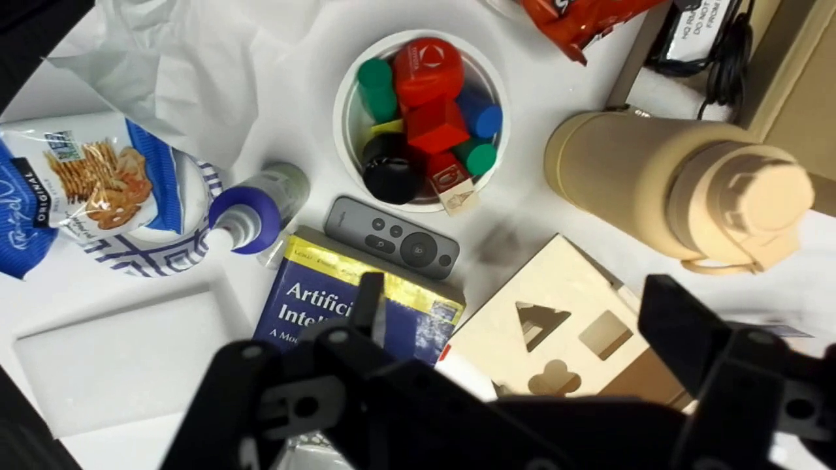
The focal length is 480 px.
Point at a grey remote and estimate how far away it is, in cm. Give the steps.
Position in the image: (392, 239)
Edges: (329, 212), (453, 264)
Span in pixels = √((453 − 329)² + (264 − 212)²) = 134 px
Real span ≈ 14.0 cm
Depth = focal length × real span / span in pixels = 480 × 14.0 / 134 = 50.1 cm
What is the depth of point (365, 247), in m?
0.498
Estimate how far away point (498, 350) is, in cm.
40.4
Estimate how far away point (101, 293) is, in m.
0.501
